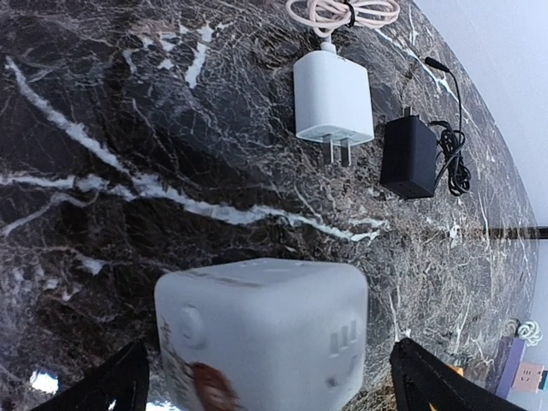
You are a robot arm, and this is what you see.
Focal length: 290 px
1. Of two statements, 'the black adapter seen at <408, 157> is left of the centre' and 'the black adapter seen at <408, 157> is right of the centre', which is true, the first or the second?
The second.
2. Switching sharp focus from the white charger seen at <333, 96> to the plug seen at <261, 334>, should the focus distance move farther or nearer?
Nearer.
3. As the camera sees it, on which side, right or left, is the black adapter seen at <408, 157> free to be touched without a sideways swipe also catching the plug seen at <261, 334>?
Right.
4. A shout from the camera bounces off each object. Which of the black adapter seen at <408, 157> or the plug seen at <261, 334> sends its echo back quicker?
The plug.
